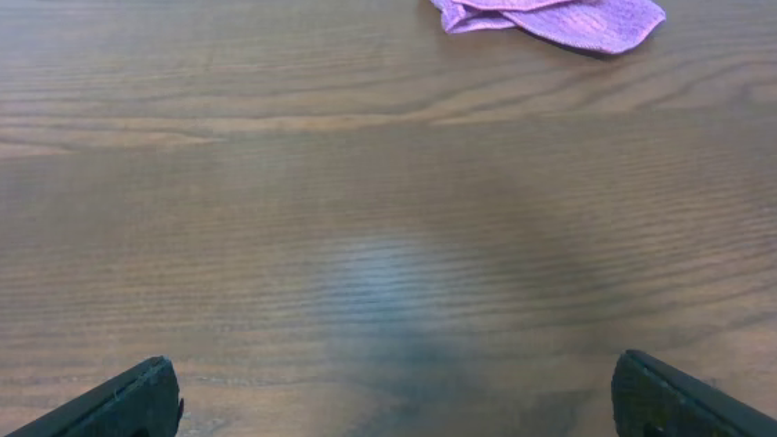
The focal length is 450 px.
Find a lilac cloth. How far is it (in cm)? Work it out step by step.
Location: (588, 13)
Edges: (441, 15), (664, 15)
Apparent size = 664 - 441 = 223 px
Actual size ~ 17.5 cm
Distance from the camera = focal length * actual size / apparent size = 450 * 17.5 / 223 = 35.3 cm
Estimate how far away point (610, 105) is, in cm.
30.8
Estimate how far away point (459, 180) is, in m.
0.273
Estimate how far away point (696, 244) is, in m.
0.239
